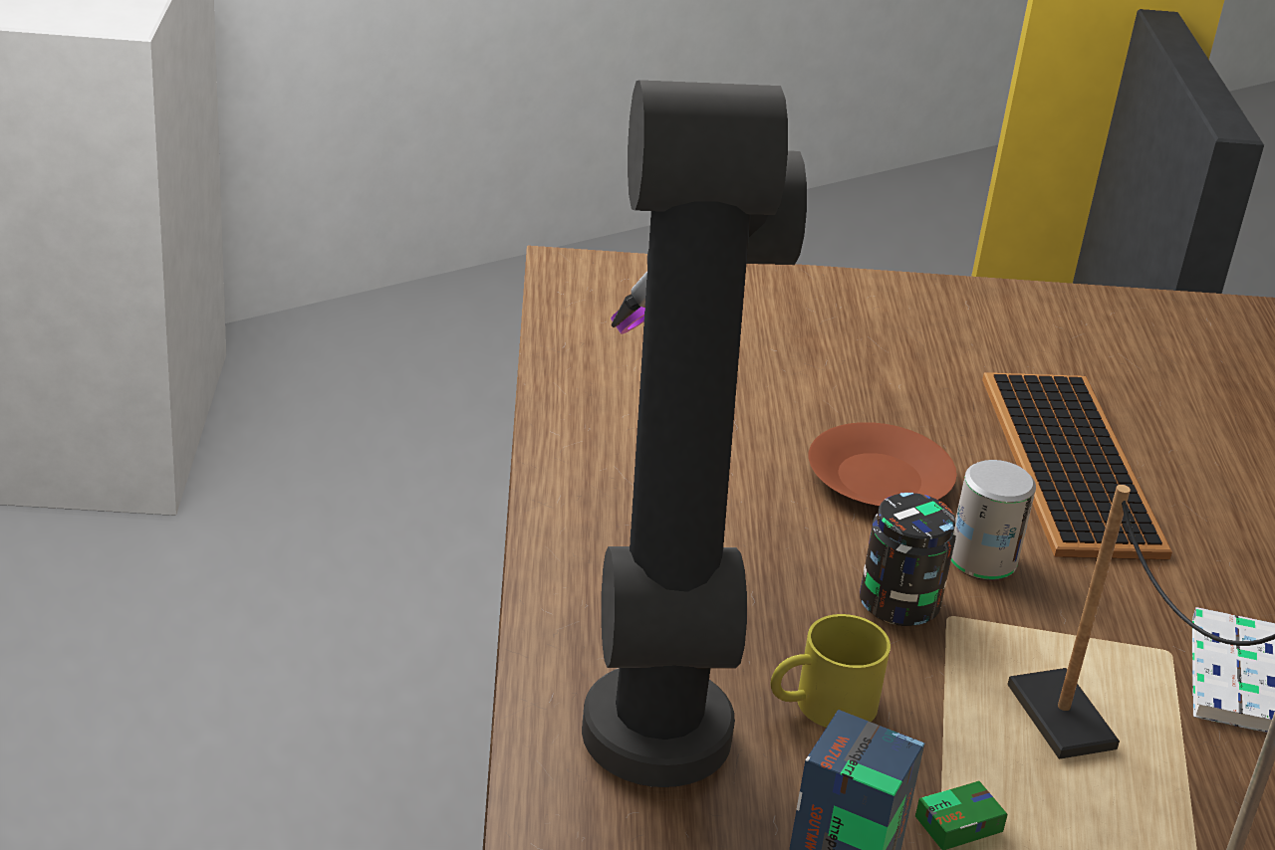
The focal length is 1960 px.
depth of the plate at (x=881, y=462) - 2.24 m.
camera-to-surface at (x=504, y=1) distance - 4.13 m.
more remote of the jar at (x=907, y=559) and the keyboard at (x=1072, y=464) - The keyboard.
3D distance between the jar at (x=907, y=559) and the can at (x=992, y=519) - 0.13 m.
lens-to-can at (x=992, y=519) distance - 2.03 m.
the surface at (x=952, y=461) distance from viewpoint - 2.22 m.
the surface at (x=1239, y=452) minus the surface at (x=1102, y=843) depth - 0.57 m.
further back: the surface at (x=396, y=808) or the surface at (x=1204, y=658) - The surface at (x=396, y=808).
